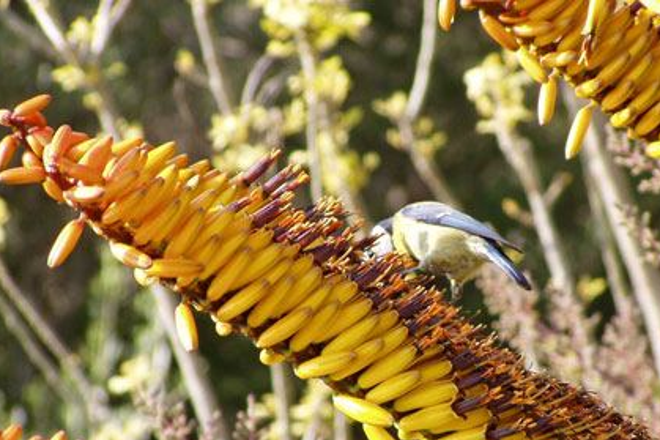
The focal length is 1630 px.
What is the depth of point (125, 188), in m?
0.645
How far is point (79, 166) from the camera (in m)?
0.639
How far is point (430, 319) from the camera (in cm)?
67.9
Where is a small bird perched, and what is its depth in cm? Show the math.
Location: (446, 243)
Opposite edges: (380, 223), (530, 283)
Span in pixels = sqrt((530 - 380)^2 + (283 - 223)^2) = 162 px
Actual span: about 10.0 cm
Depth = focal length * actual span / span in pixels = 1630 * 10.0 / 162 = 100.6 cm
